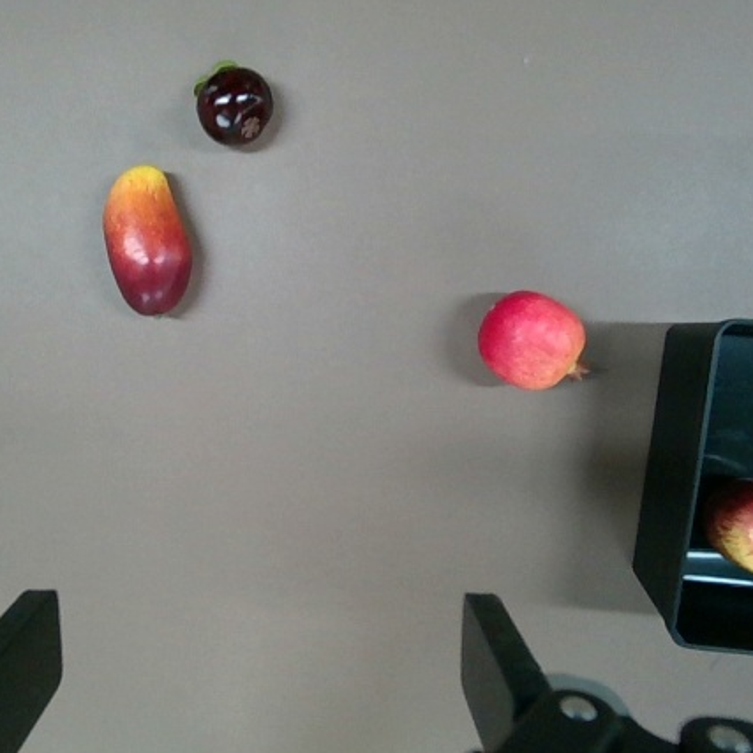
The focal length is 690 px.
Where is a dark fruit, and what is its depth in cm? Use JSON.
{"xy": [233, 94], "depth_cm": 52.7}
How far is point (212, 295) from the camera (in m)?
0.599
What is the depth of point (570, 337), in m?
0.510
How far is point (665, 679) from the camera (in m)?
0.607
